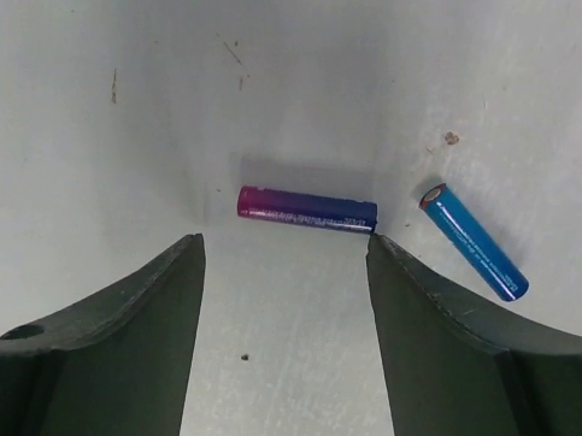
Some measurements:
Q1. Which direction, right or left, must x grow across the image so that the purple battery near 257,202 gets a smaller x than the blue battery near 440,202?
A1. right

Q2. If the photo were rotated 90 degrees counterclockwise, would the blue battery near 440,202 appear below or above the purple battery near 257,202?
A2. above

